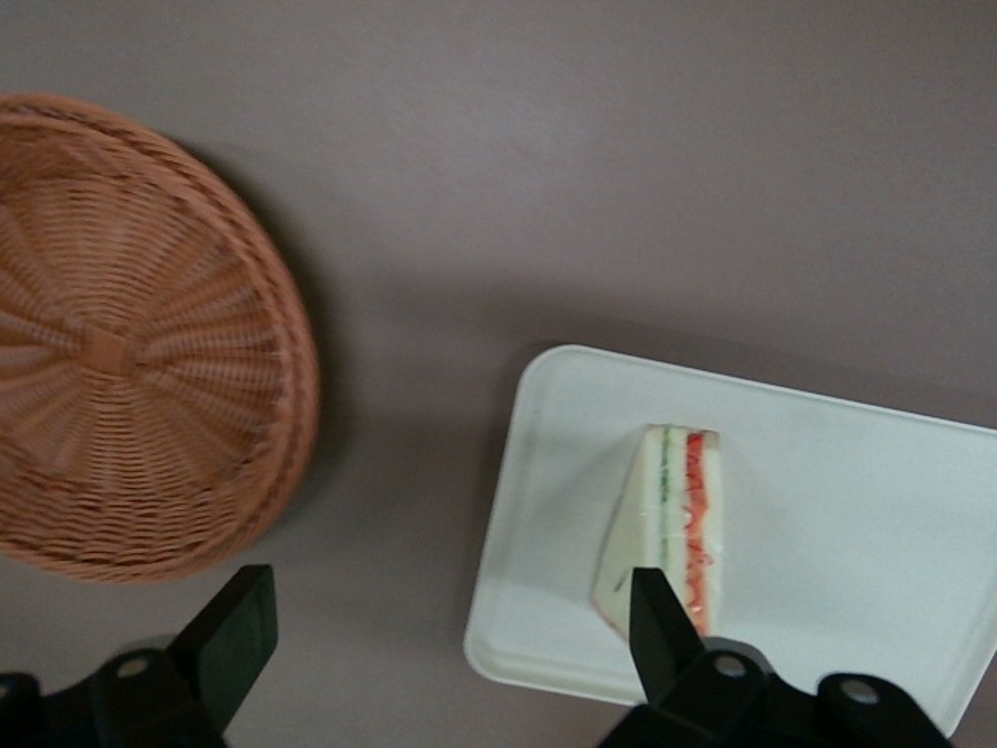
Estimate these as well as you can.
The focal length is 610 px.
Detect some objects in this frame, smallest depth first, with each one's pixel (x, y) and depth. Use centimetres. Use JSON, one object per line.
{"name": "sandwich", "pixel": [667, 516], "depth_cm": 37.1}
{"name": "brown wicker basket", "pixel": [159, 391], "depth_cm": 39.6}
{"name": "white rectangular tray", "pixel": [857, 538], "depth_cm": 42.5}

